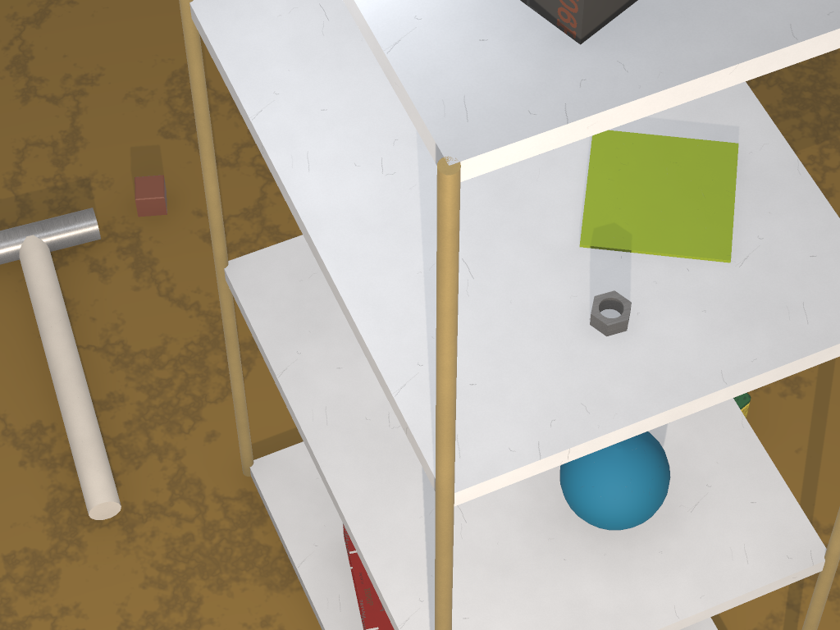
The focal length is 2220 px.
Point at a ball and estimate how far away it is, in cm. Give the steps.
Location: (618, 483)
Endpoints: (570, 506), (669, 467)
Span in the image = √((669 - 570)² + (506 - 467)²) = 106 px
True span ≈ 6.4 cm
Depth = focal length × true span / span in the image = 2220 × 6.4 / 106 = 134.0 cm
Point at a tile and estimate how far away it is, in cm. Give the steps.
Location: (660, 196)
Endpoints: (587, 188), (734, 203)
Span in the image = √((734 - 587)² + (203 - 188)²) = 148 px
True span ≈ 7.8 cm
Depth = focal length × true span / span in the image = 2220 × 7.8 / 148 = 117.0 cm
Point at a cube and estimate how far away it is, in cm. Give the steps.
Location: (150, 195)
Endpoints: (149, 176), (152, 215)
Span in the image = √((152 - 149)² + (215 - 176)²) = 39 px
True span ≈ 3.2 cm
Depth = focal length × true span / span in the image = 2220 × 3.2 / 39 = 182.2 cm
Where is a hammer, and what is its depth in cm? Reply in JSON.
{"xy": [64, 348], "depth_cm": 173.7}
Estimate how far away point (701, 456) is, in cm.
139.3
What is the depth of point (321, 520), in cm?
166.3
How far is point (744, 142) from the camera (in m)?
1.204
